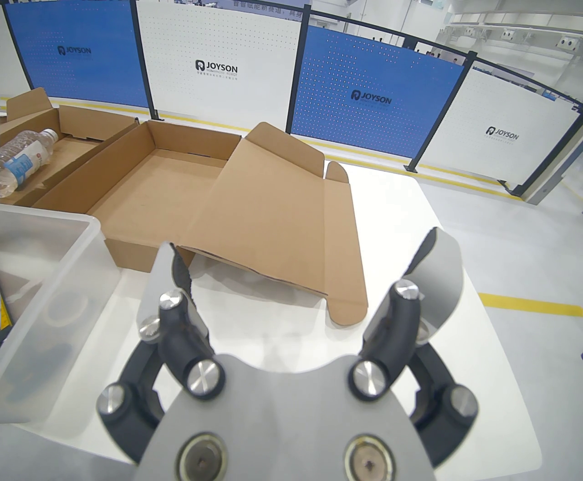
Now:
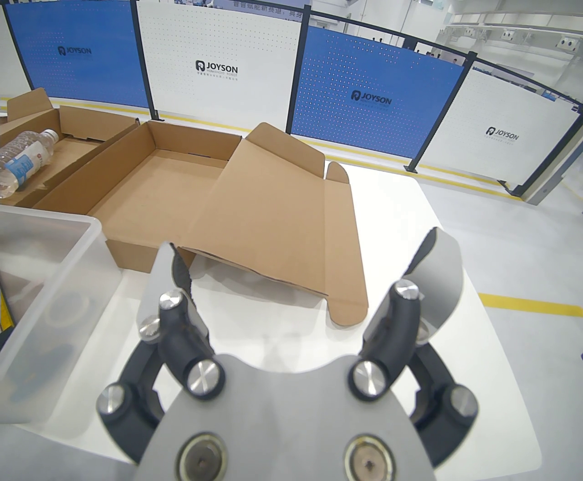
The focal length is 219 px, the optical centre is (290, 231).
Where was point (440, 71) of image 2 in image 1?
[440, 71]
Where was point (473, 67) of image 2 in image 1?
[473, 67]
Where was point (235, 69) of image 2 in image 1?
[235, 69]
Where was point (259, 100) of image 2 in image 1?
[259, 100]
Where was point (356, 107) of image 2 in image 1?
[356, 107]
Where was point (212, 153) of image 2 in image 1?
[211, 153]
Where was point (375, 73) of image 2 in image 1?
[375, 73]
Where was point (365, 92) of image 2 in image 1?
[365, 92]
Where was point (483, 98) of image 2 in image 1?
[483, 98]
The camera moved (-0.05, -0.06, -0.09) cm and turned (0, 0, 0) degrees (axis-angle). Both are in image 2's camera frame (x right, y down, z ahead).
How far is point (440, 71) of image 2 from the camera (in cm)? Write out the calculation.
Same point in image 1: (440, 71)
Lens distortion: too large to triangulate
Estimated depth ≈ 181.9 cm
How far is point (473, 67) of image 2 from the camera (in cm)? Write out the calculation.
Same point in image 1: (473, 67)
Lens distortion: too large to triangulate
Estimated depth ≈ 174.9 cm
